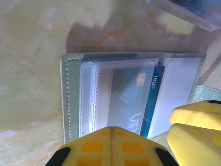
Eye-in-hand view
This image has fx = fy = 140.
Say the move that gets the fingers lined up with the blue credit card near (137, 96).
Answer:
Right 0.023 m; up 0.000 m
